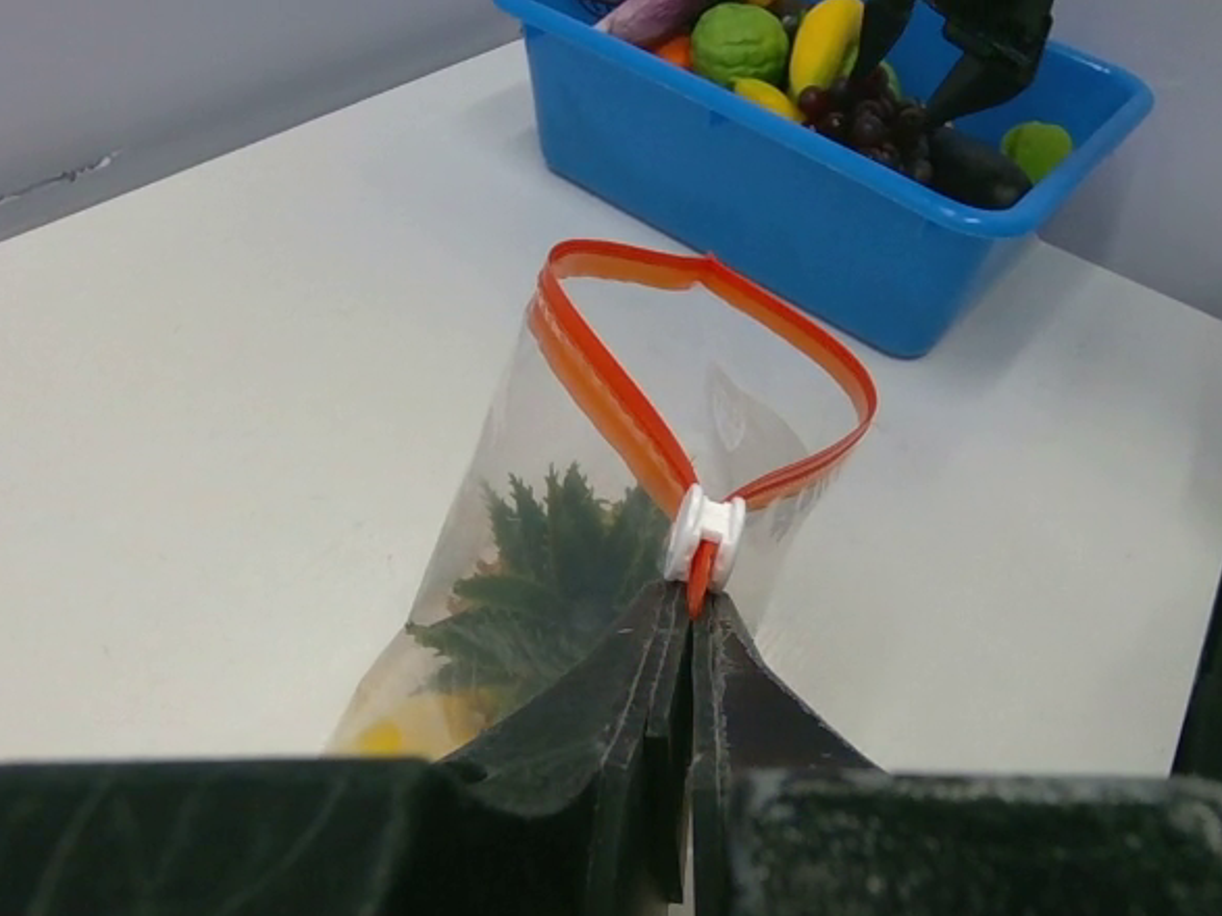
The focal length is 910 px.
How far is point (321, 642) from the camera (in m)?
0.392
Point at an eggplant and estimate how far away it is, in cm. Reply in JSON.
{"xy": [977, 177], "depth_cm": 57.0}
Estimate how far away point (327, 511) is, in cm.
43.8
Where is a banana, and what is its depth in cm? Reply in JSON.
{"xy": [817, 69], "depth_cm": 62.1}
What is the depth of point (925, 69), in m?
0.726
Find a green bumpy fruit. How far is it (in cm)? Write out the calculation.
Position in the image: (737, 36)
Edge pixels: (692, 43), (787, 43)
Size in the image = 787 − 692 = 95 px
Real size ≈ 6.9 cm
Depth = focal length × real size / size in the image = 910 × 6.9 / 95 = 66.1 cm
